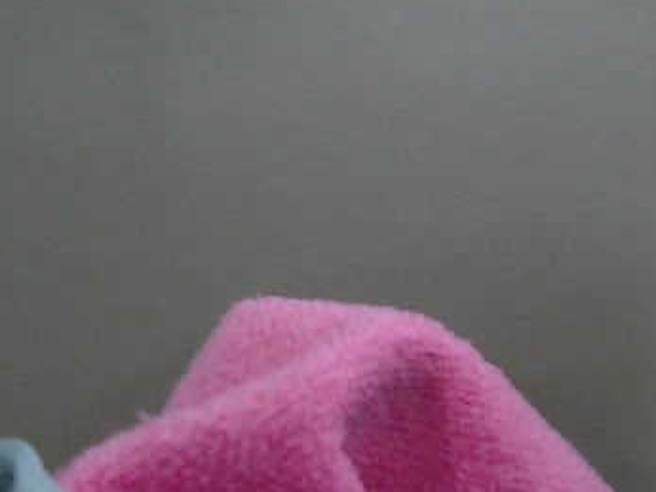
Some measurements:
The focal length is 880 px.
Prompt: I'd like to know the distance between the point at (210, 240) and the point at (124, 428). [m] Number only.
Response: 0.041

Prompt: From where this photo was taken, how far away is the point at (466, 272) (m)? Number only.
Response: 0.178

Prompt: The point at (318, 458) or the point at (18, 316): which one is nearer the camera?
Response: point at (318, 458)

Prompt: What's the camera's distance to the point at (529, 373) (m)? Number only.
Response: 0.177

